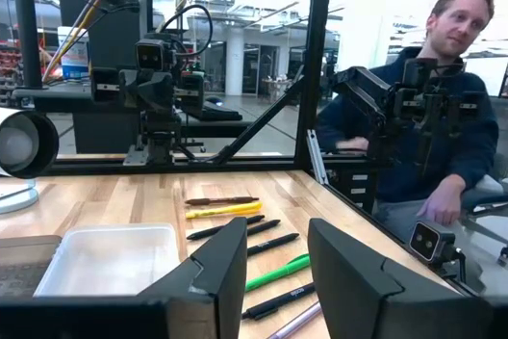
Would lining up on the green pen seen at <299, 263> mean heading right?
Yes.
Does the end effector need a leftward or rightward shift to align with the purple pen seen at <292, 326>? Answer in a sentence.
Relative to my fingers, the purple pen seen at <292, 326> is on my right.
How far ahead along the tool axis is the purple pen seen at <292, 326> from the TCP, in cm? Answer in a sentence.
The approach-axis offset between the TCP and the purple pen seen at <292, 326> is 15.0 cm.
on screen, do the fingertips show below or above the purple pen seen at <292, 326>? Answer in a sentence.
The fingertips appear above the purple pen seen at <292, 326> in the picture.
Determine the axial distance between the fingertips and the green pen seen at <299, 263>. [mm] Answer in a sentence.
Ignoring sideways offset, the green pen seen at <299, 263> is ahead of the fingertips along the gripper's axis by 262 mm.
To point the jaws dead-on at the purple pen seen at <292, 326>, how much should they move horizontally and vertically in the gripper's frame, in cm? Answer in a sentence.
In the gripper frame, pointing the fingers straight at the purple pen seen at <292, 326> calls for a shift of 3.3 cm to the right and 19.9 cm down.
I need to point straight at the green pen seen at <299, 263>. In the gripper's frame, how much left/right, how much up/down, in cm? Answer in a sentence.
The alignment correction needed for the green pen seen at <299, 263> in the tool frame is 5.6 cm to the right and 20.1 cm down.
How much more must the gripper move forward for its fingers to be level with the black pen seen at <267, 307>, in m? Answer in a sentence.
Projected onto the approach axis, the distance from the fingertips to the black pen seen at <267, 307> comes to 0.180 m.
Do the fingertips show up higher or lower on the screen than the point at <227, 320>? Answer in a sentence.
The fingertips are higher in the photo.
